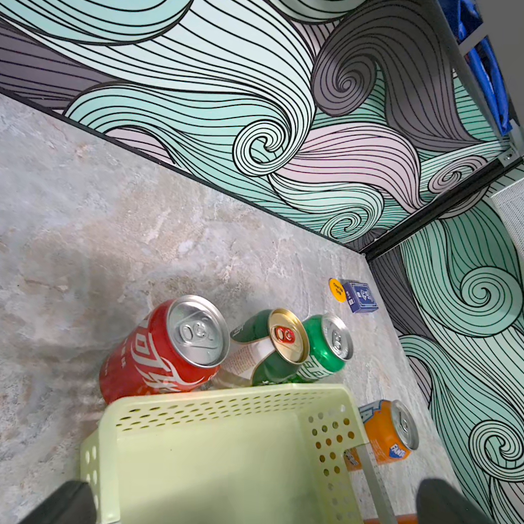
Of the red can seen at column 167, row 358 and the green can seen at column 332, row 347, which is a longer way from the camera? Reply in plain English. Between the red can seen at column 167, row 358 and the green can seen at column 332, row 347, the object deeper in the scene is the green can.
Range to the basket seen at column 218, row 478? Report lengths in mm. Reply in plain English. From the viewpoint of this photo, the basket seen at column 218, row 478 is 330 mm away.
What's the range from the camera to the orange can seen at column 389, row 423? Report lengths in mm. Reply in plain English. Along the camera's viewing axis, the orange can seen at column 389, row 423 is 377 mm out.
Whats the length of the red can seen at column 167, row 358
Report lengths in mm. Reply in plain English. The span of the red can seen at column 167, row 358 along its longest direction is 99 mm.
